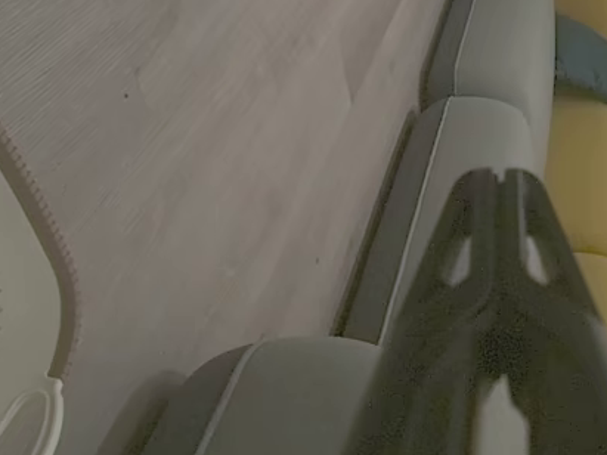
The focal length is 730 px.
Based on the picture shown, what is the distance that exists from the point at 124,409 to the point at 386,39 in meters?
1.210

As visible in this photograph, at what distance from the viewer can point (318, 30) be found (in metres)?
1.402

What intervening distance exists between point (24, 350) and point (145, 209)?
371mm

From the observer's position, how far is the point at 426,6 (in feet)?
7.408

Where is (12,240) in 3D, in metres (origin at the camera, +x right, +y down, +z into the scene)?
(-0.185, 0.004, 0.550)

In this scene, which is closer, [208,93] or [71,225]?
[71,225]

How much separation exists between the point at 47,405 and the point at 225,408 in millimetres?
315

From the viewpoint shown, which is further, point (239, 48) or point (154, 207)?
point (239, 48)

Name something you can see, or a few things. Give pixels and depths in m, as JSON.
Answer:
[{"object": "basket", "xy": [19, 214], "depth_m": 0.537}]

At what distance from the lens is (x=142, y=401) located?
37.52 inches

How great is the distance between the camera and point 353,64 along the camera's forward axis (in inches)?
63.80

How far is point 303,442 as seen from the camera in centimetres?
79.3

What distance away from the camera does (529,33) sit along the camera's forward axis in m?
2.271

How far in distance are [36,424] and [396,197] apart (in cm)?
131.0

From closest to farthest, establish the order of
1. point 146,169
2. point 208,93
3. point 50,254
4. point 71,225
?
1. point 50,254
2. point 71,225
3. point 146,169
4. point 208,93

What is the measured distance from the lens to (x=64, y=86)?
0.783 meters

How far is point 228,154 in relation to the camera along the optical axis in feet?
3.633

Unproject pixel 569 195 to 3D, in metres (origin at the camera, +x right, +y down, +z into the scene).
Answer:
(0.918, -0.095, 2.461)
